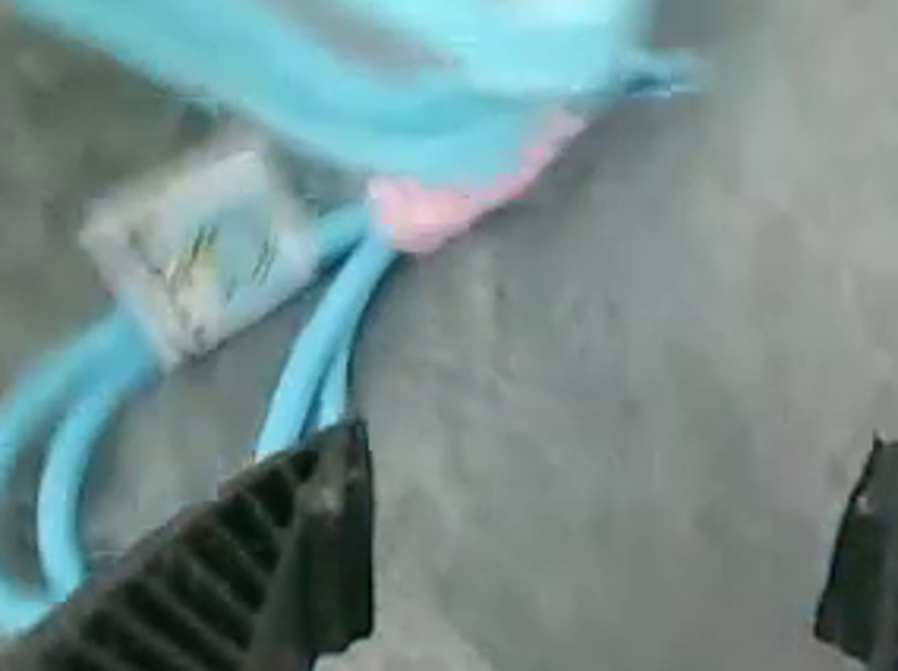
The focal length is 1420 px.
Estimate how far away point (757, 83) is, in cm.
25.4
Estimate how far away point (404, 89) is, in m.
0.211
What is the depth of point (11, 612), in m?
0.215
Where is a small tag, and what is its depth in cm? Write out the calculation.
Position in the image: (200, 247)
Edges: (121, 297), (288, 190)
Size in the image = √((288 - 121)² + (297 - 190)²) = 198 px
True size ≈ 3.2 cm
Depth = focal length × true size / size in the image = 1420 × 3.2 / 198 = 22.9 cm
